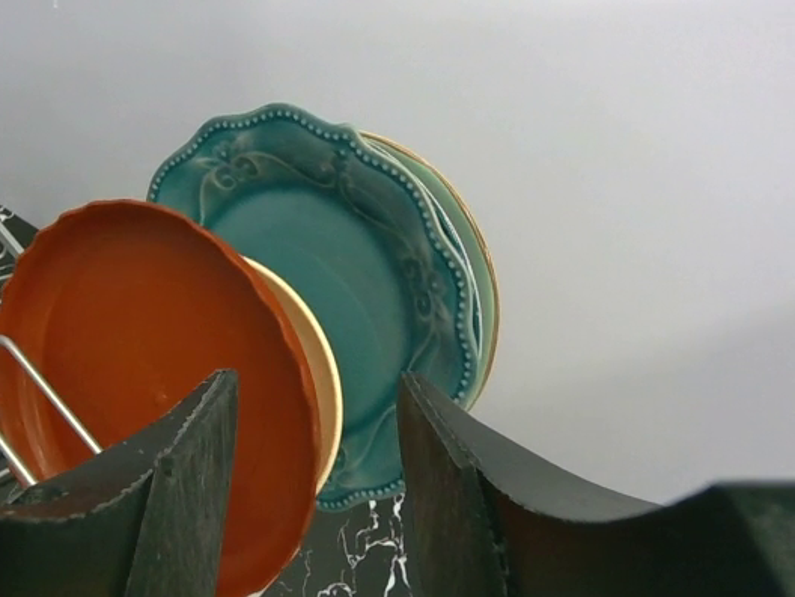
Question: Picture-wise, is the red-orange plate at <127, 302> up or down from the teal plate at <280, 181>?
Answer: down

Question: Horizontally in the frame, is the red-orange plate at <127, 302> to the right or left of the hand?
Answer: left

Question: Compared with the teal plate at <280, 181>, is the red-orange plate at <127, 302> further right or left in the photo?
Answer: left

